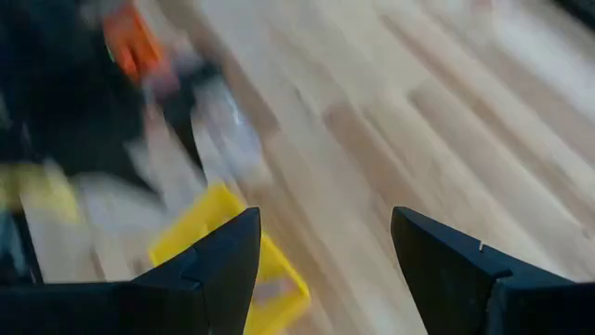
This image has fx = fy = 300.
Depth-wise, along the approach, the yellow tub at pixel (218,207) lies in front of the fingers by 20.7 centimetres.
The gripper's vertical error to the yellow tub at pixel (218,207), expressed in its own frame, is 10.5 centimetres down.
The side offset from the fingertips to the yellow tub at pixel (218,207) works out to 10.9 centimetres to the left.
